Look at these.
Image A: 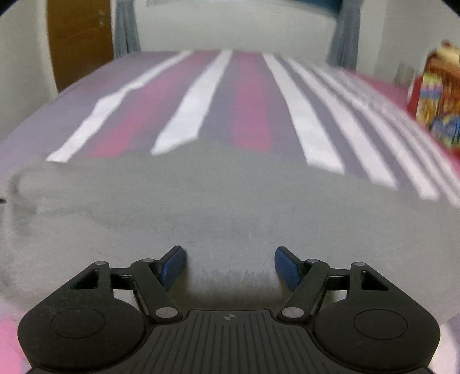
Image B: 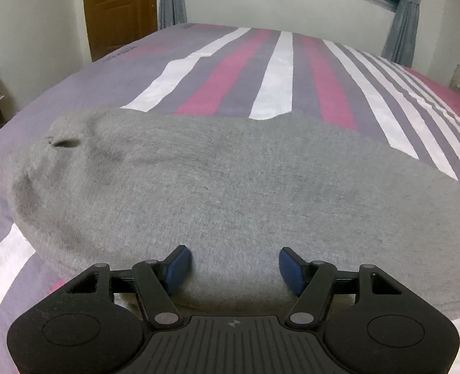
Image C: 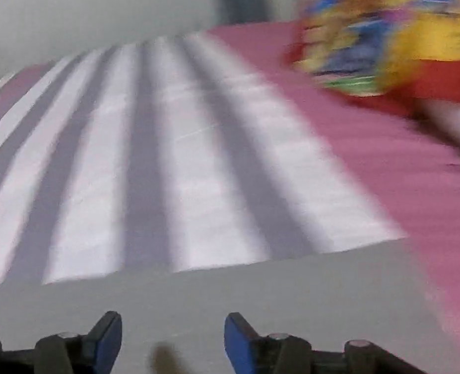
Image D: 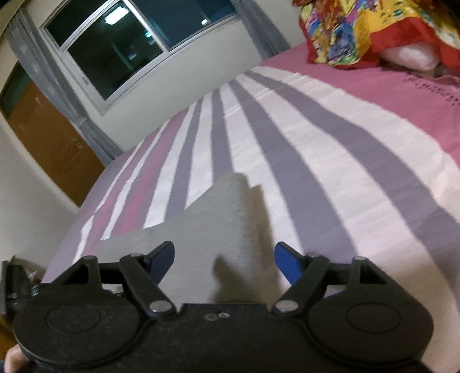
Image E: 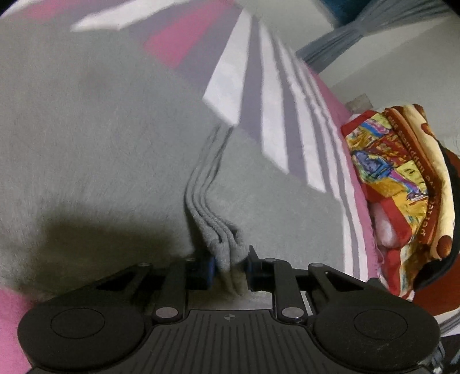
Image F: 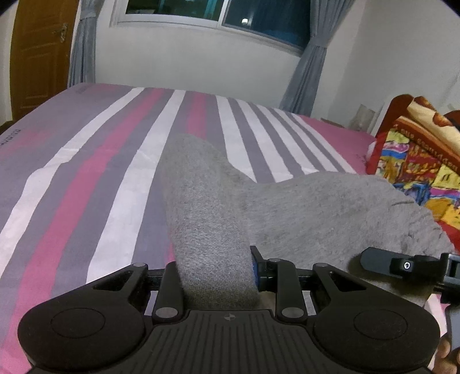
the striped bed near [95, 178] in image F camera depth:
33 centimeters
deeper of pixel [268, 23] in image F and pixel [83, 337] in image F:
pixel [268, 23] in image F
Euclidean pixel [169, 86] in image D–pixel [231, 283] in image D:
193 centimeters
